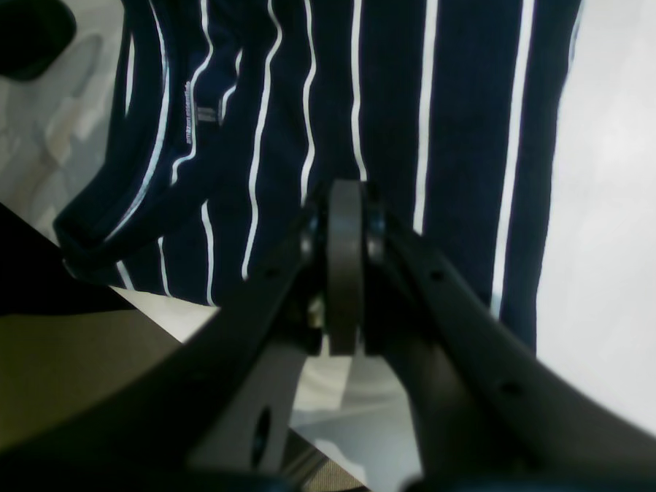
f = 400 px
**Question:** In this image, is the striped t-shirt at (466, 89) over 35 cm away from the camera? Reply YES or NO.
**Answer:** NO.

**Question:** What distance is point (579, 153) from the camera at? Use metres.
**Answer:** 0.156 m.

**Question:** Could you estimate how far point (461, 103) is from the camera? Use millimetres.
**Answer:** 166 mm.

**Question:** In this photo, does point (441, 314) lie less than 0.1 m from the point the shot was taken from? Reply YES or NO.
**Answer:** YES.

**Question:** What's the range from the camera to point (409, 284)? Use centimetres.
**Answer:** 8.2 cm.

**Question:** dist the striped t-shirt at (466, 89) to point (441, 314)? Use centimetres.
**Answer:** 12.8 cm.

